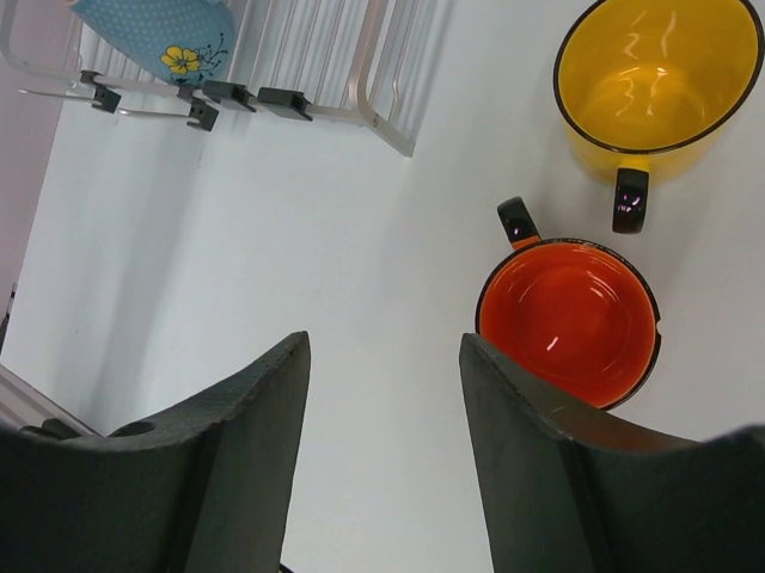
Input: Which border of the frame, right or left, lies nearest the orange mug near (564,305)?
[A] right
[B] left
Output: [A] right
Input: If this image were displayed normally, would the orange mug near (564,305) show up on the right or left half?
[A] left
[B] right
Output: [B] right
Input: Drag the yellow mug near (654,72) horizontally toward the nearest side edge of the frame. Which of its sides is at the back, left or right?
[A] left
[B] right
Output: [A] left
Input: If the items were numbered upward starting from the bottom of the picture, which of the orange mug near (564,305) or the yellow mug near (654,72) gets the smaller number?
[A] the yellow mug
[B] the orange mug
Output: [B] the orange mug
